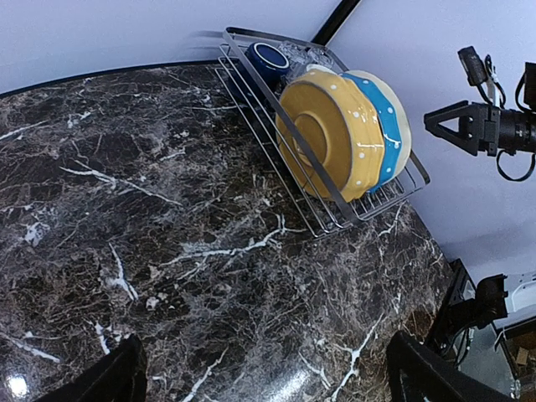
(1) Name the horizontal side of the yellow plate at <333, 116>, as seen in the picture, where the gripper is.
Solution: Left
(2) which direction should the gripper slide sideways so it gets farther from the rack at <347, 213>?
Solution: Left
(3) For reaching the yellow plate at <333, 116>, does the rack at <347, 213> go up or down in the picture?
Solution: Up
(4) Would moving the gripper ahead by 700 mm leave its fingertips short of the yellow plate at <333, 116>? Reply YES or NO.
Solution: NO
